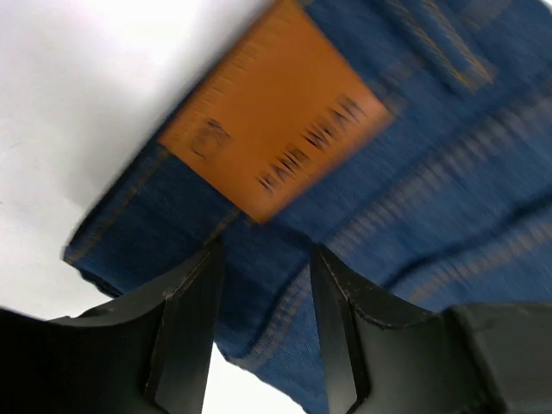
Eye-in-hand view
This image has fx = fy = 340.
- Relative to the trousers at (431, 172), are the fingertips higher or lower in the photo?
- lower
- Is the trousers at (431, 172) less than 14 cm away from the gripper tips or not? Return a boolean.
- true
